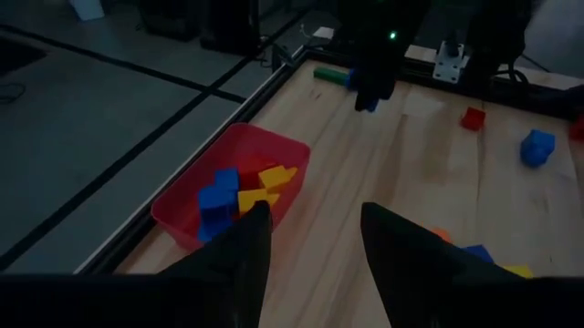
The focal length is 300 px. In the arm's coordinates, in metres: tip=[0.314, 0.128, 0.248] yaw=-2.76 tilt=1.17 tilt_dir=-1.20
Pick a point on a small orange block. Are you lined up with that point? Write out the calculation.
Small orange block: pixel (275, 177)
Spot straight below the gripper: below the image
Gap right in the image: about -0.034 m
Gap up in the image: about 0.222 m
Image right, in the arm's axes = (cos(yaw), sin(yaw)) = (cos(-2.76), sin(-2.76)) = (-0.928, -0.372)
Image up, in the arm's axes = (-sin(yaw), cos(yaw)) = (0.372, -0.928)
Move = gap right * image right + gap up * image up = -0.034 * (-0.928, -0.372) + 0.222 * (0.372, -0.928) = (0.114, -0.193) m
Goal = tip + move = (0.314, 0.128) + (0.114, -0.193) = (0.428, -0.065) m
Length of the move = sqrt(0.114^2 + (-0.193)^2) = 0.224 m
Lined up (within 0.02 m)? 0.224 >= 0.02, so no
